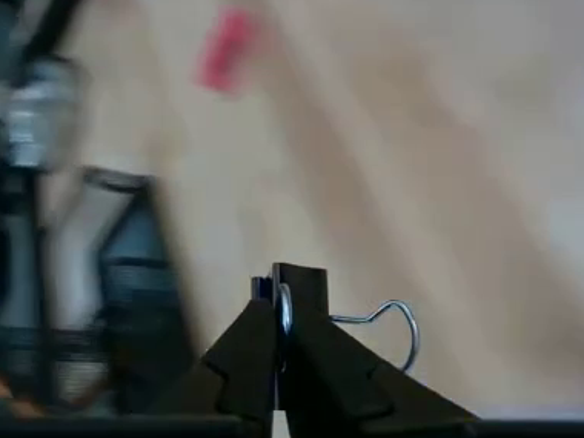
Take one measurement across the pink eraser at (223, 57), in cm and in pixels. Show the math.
Actual span ≈ 5.3 cm
Edges: (213, 89), (240, 10)
Apparent span = √((240 − 213)² + (89 − 10)²) = 83 px
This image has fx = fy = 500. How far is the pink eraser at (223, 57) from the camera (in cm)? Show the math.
Depth = focal length × actual span ÷ apparent span = 500 × 5.3 ÷ 83 = 31.9 cm
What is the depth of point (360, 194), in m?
0.229
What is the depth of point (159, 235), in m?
0.349
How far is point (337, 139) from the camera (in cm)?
24.4
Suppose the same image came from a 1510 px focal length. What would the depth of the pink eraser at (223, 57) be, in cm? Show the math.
Depth = focal length × actual span ÷ apparent span = 1510 × 5.3 ÷ 83 = 96.4 cm
